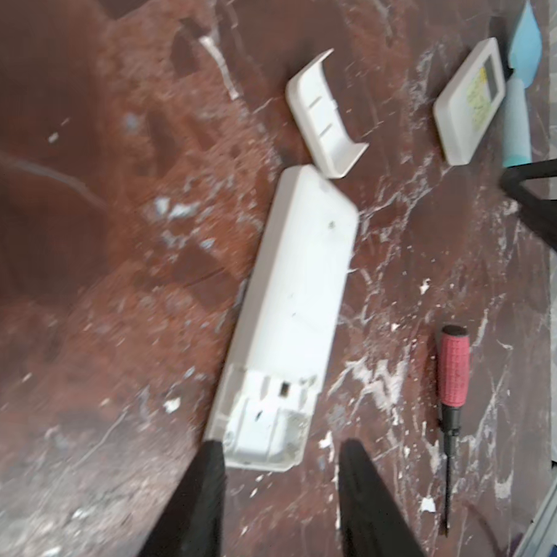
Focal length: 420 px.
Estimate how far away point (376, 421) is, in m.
0.27
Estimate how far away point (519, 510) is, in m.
0.49
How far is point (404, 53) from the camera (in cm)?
29.8
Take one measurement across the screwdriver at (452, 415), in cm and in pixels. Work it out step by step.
Real size ≈ 15.9 cm
Edges: (450, 511), (454, 325)
Apparent size = √((454 − 450)² + (511 − 325)²) = 186 px
